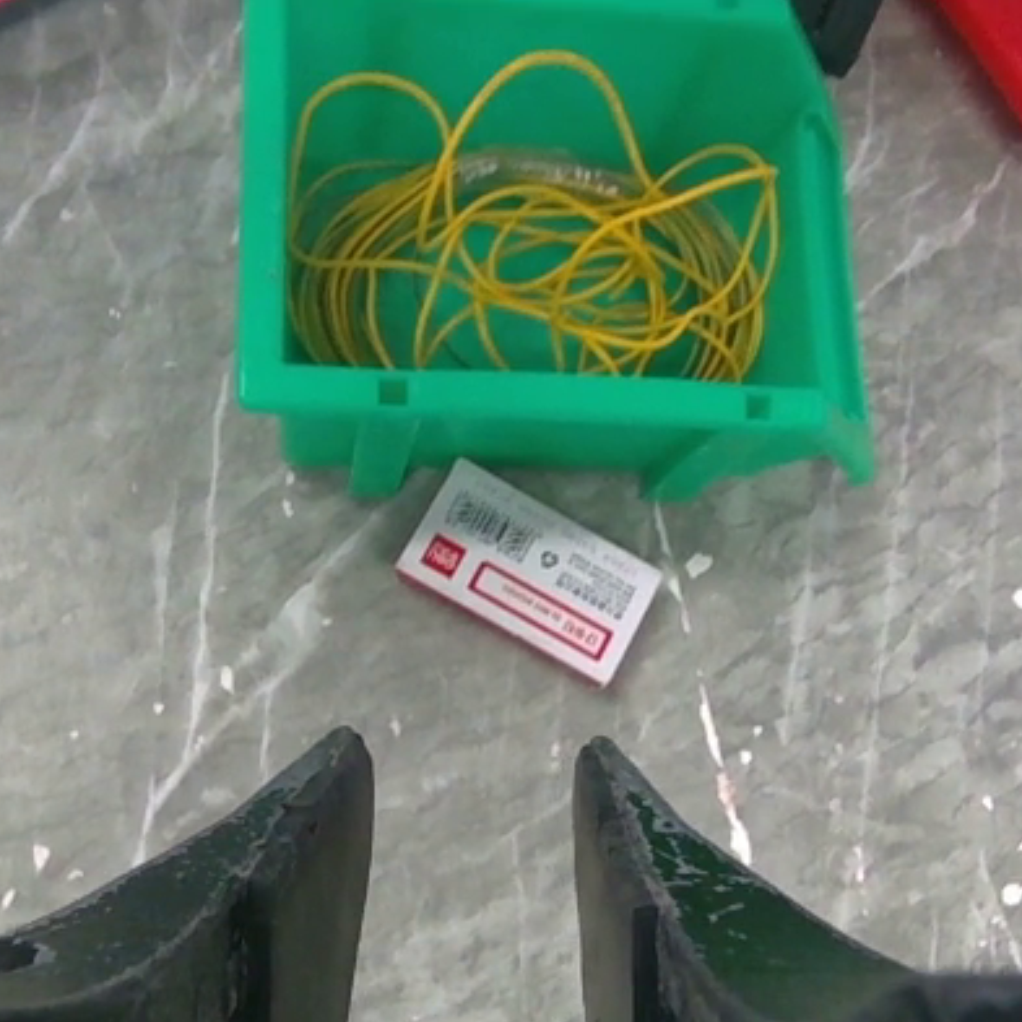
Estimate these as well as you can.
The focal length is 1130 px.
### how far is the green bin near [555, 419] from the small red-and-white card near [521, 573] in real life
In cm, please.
6.5 centimeters

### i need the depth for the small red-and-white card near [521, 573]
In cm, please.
32.0 centimeters

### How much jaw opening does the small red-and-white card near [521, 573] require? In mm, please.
37 millimeters

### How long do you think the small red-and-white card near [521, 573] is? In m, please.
0.069 meters

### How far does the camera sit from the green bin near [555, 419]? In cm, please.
26.6 centimeters

